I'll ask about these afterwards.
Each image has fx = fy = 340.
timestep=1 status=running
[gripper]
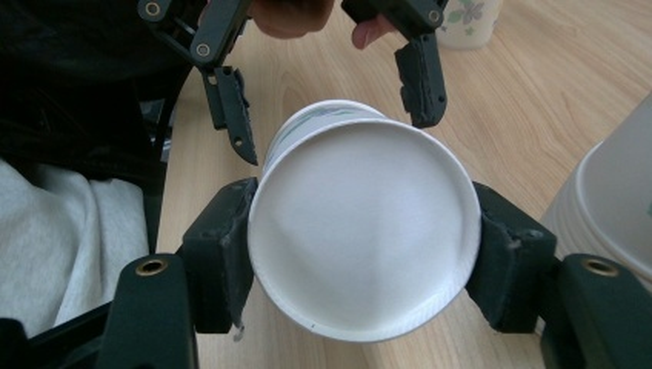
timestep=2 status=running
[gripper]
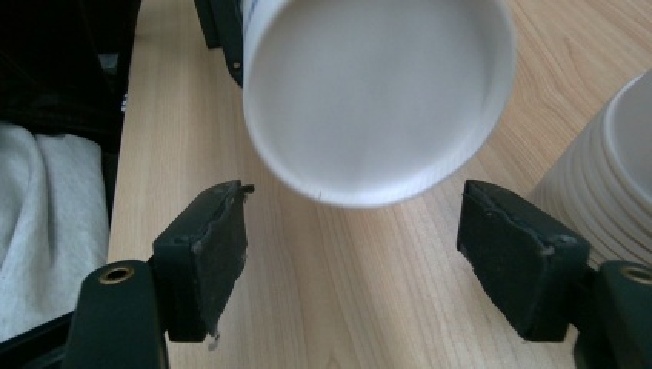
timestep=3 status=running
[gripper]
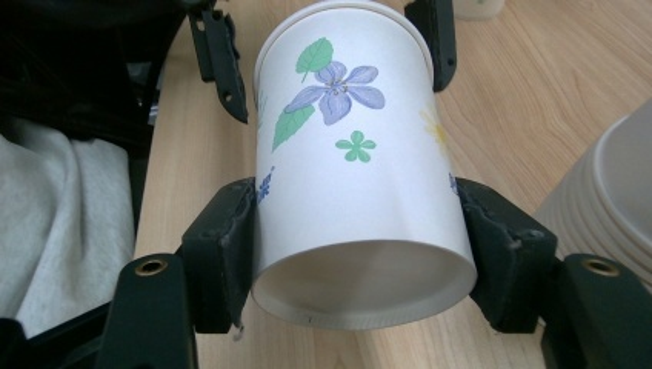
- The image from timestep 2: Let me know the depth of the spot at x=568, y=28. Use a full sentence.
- Along the camera's viewing axis, the spot at x=568, y=28 is 0.257 m out.
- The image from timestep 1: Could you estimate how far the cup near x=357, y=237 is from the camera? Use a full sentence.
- The distance from the camera to the cup near x=357, y=237 is 0.081 m.
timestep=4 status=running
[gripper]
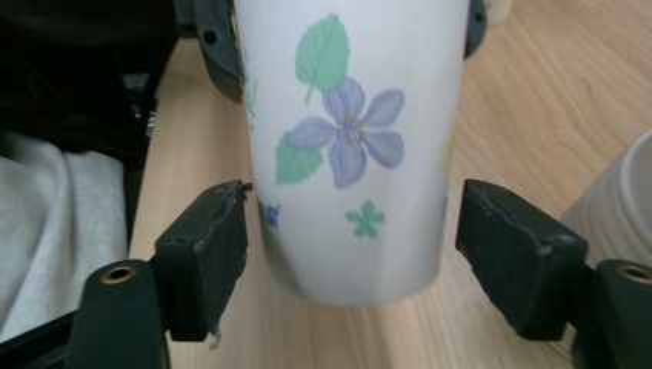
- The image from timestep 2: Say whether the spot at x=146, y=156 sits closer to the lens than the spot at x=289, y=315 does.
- Nope
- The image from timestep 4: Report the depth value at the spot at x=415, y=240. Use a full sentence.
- Seen from the camera, the spot at x=415, y=240 lies at a depth of 0.108 m.
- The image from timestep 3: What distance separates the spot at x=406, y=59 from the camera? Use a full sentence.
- The spot at x=406, y=59 lies at roughly 0.099 m from the camera.
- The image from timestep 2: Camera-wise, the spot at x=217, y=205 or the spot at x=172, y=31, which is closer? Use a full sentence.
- From the camera's viewpoint, the closer of the spot at x=217, y=205 and the spot at x=172, y=31 is the spot at x=217, y=205.
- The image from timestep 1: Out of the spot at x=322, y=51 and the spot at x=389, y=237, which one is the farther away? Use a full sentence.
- When the spot at x=322, y=51 and the spot at x=389, y=237 are compared by camera distance, the farther is the spot at x=322, y=51.
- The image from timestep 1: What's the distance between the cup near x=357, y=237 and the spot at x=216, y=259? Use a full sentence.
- distance from the cup near x=357, y=237 to the spot at x=216, y=259 is roughly 0.033 m
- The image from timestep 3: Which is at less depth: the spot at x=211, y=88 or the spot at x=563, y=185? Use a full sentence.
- Of the two, the spot at x=211, y=88 and the spot at x=563, y=185, the one nearest the camera is the spot at x=563, y=185.
